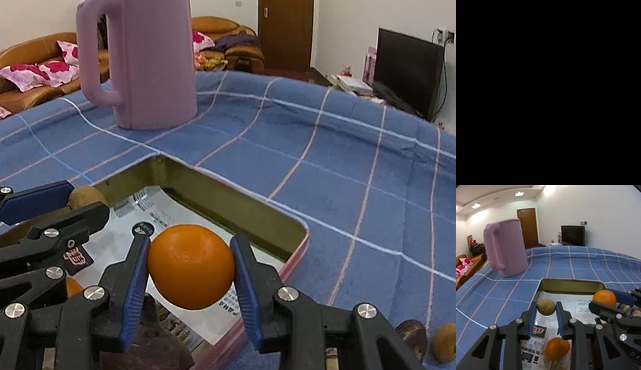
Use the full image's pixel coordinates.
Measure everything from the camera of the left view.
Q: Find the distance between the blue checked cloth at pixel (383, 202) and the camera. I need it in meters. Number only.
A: 0.260
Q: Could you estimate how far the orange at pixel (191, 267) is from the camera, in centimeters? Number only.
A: 9.7
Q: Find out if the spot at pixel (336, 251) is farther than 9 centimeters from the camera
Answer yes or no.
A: yes
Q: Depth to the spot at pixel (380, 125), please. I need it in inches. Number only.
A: 12.4
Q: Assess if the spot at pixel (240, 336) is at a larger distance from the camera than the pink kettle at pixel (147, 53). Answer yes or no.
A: no
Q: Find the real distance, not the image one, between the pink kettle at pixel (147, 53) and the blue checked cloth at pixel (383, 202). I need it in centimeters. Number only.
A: 34.2
